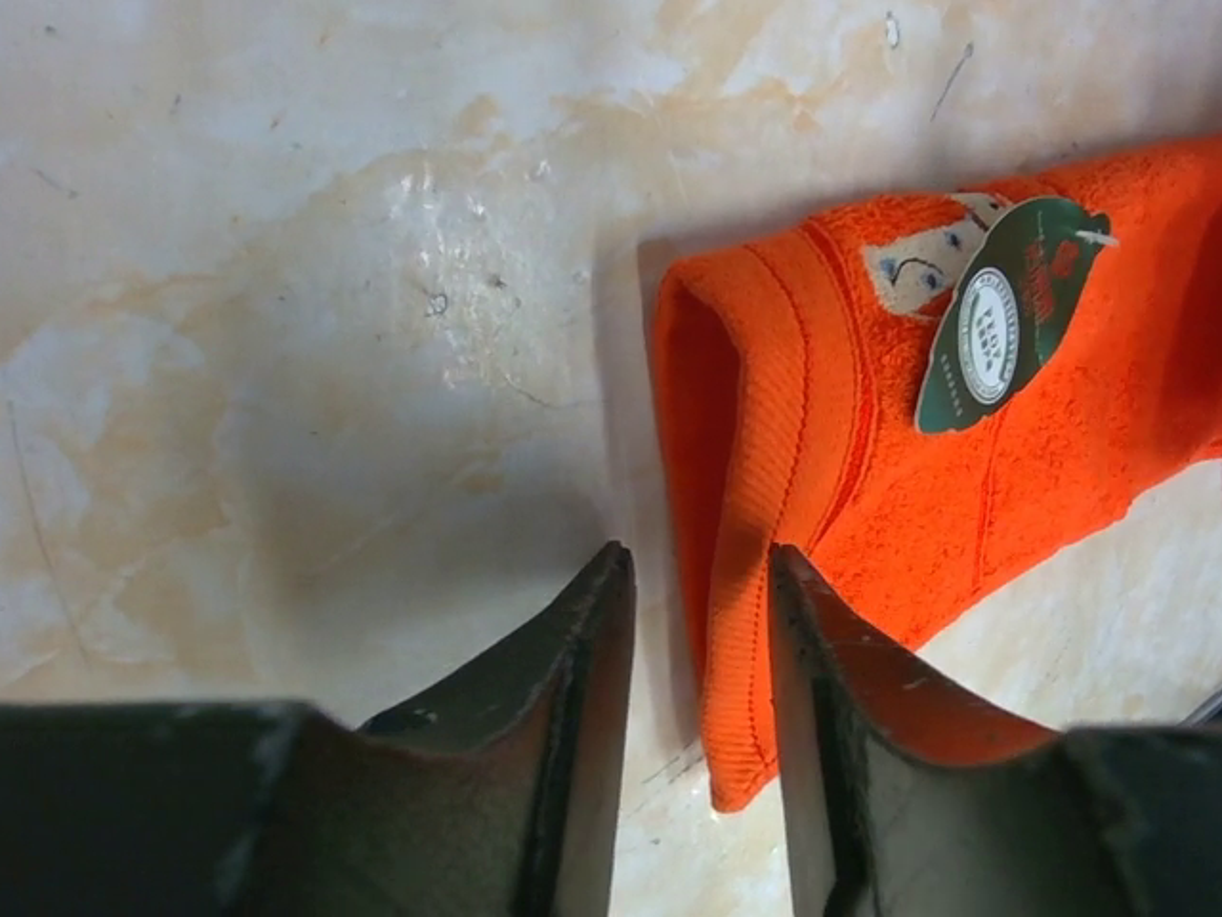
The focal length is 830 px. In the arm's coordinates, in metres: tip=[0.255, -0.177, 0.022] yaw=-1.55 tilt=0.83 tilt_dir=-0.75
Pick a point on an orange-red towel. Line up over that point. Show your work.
Orange-red towel: at (925, 516)
Where the gripper would land: (680, 555)
Error right in the picture ≈ 0.075 m
Error up in the picture ≈ -0.011 m (as if seen from straight overhead; perspective puts the point's pixel above the landing spot)
Picture right, in the arm's axes = (cos(yaw), sin(yaw)) = (cos(-1.55), sin(-1.55)) = (0.021, -1.000)
Picture up, in the arm's axes = (-sin(yaw), cos(yaw)) = (1.000, 0.021)
Move = error right × picture right + error up × picture up = 0.075 × (0.021, -1.000) + (-0.011) × (1.000, 0.021) = (-0.009, -0.075) m
Goal = tip + move = (0.255, -0.177) + (-0.009, -0.075) = (0.246, -0.252) m
Distance to move = √((-0.009)² + (-0.075)²) = 0.076 m
Lined up before the move (within 0.02 m)? 0.076 ≥ 0.02, so no
